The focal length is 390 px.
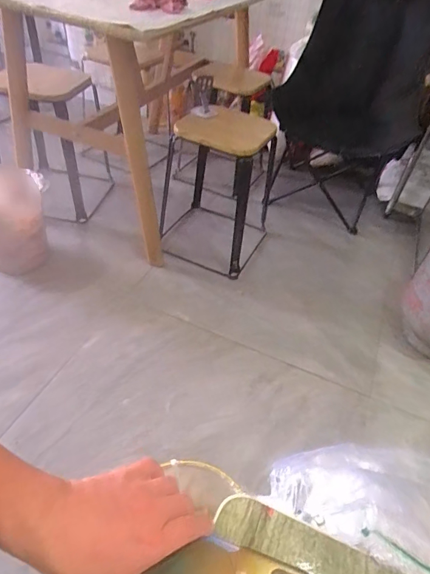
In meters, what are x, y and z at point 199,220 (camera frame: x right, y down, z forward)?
(-0.064, -0.278, 1.638)

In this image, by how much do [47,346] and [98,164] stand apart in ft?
3.330

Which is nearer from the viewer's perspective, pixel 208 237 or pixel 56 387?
pixel 56 387

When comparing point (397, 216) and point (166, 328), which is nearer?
point (166, 328)

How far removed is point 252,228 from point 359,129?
827 mm

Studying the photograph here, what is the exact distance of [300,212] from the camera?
1701 millimetres

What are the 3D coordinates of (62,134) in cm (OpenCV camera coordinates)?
(-46.0, -45.9, 119.7)

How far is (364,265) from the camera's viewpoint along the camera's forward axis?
1492 millimetres

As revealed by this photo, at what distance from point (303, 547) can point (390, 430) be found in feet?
2.431

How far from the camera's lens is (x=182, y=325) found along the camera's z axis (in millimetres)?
1224

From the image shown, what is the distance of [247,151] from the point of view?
1.153 meters

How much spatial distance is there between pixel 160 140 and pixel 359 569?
205.8cm

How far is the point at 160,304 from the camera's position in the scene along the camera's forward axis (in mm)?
1279

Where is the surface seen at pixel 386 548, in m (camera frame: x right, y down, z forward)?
(0.168, 0.256, 0.374)

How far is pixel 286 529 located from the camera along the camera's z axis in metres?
0.387

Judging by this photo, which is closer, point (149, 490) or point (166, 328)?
point (149, 490)

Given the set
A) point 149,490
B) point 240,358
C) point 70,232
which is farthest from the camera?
point 70,232

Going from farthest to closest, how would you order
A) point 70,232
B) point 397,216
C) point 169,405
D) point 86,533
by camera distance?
point 397,216 > point 70,232 > point 169,405 > point 86,533

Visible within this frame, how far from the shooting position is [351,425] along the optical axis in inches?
40.01

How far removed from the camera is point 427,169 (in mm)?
1599

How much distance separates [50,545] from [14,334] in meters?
0.972

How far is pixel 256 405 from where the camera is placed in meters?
1.062

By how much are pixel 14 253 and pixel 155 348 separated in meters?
0.564
